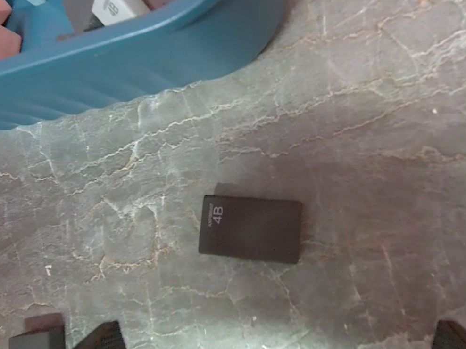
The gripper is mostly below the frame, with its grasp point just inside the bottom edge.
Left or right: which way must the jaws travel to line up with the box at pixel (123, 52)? I'm going with left.
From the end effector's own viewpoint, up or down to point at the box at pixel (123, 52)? Head up to aim at the box at pixel (123, 52).
